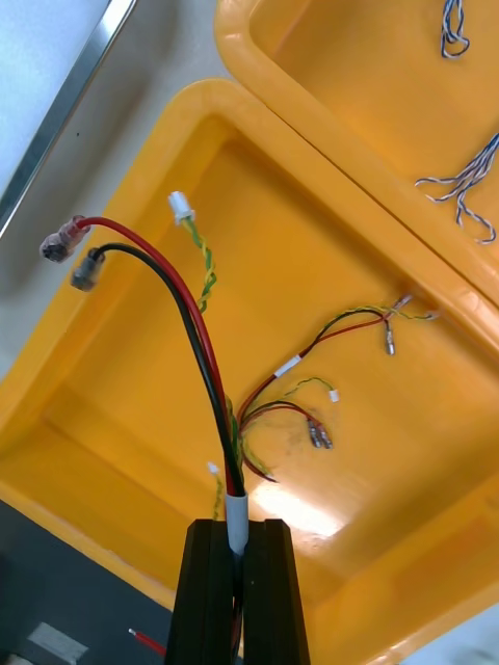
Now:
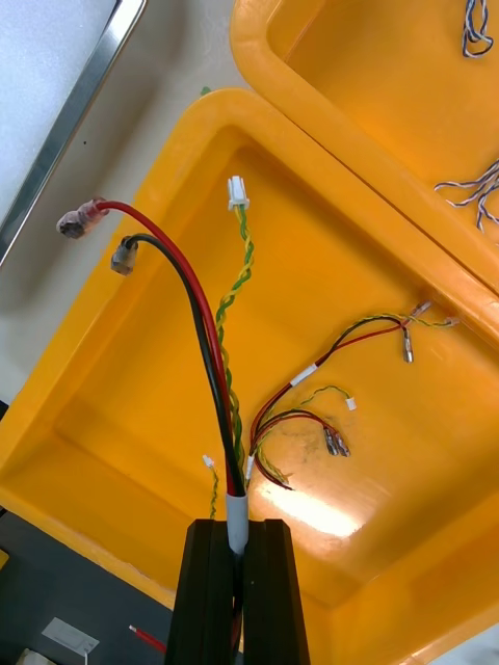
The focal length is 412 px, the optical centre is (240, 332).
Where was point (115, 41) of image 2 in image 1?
[107, 34]
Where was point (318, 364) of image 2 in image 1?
[302, 355]
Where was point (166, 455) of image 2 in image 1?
[152, 445]
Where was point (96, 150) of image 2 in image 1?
[88, 141]
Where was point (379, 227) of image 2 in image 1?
[357, 215]
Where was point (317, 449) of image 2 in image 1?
[301, 441]
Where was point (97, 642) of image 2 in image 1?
[85, 648]
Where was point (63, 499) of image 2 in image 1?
[48, 485]
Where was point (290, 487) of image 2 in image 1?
[274, 480]
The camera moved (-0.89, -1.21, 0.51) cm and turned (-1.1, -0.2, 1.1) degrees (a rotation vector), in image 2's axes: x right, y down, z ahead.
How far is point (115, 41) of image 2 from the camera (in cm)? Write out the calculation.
In image 1: (107, 34)
Lens distortion: too large to triangulate
Estimated depth ~ 19.9 cm
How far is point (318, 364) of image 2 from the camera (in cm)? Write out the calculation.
In image 1: (302, 355)
Lens distortion: small
With the camera's turn undone = (302, 355) rotated by (1.1, 0.2, -1.1) degrees = (304, 346)
Parallax in y = 346 - 364 = -18 px
Pixels from centre = 346 - 332 = 14 px
Depth = (focal length * move down - pixels from centre * move ahead) / parallax = (412 * (-1.21) - 14 * 0.51) / (-18) = (-498.52 - 7.14) / (-18) = -505.66 / (-18) = 28.1 cm
